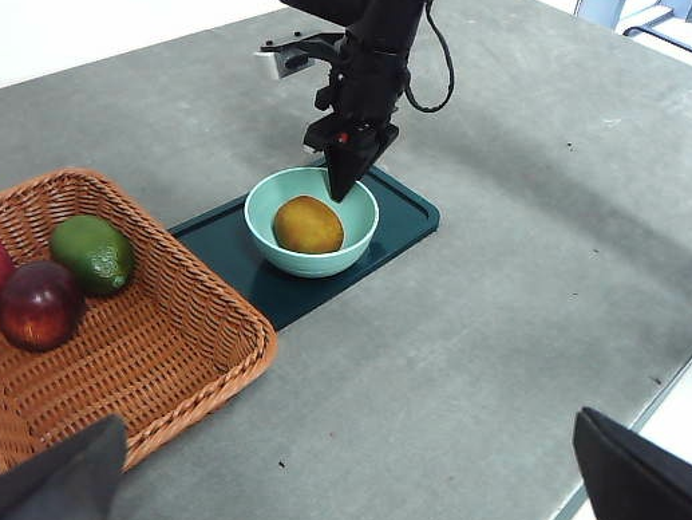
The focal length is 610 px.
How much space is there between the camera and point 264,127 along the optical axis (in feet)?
2.462

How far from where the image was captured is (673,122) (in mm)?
827

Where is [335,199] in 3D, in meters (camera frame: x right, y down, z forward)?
(-0.010, -0.059, 0.592)

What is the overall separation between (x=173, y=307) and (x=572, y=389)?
0.335m

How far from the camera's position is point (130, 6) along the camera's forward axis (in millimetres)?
836

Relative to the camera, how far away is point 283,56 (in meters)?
0.540

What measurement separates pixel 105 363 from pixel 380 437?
22.0cm

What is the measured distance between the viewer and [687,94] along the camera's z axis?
2.914 ft

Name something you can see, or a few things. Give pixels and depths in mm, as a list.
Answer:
- bench [557,201]: 683 mm
- dark maroon fruit [39,303]: 446 mm
- tray [403,207]: 652 mm
- orange-yellow fruit [309,225]: 550 mm
- basket [170,342]: 494 mm
- pale teal bowl [356,235]: 578 mm

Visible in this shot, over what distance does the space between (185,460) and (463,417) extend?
0.211 metres

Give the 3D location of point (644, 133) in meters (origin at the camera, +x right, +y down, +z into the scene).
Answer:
(0.390, -0.165, 0.801)

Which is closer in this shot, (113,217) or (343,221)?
(113,217)

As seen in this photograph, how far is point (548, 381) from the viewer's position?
0.500 m

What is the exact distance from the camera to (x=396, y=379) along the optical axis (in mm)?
491

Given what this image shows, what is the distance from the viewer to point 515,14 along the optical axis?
3.477ft

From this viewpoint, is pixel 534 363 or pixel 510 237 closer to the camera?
pixel 534 363

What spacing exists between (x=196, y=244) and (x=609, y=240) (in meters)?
0.425

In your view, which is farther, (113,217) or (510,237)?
(510,237)
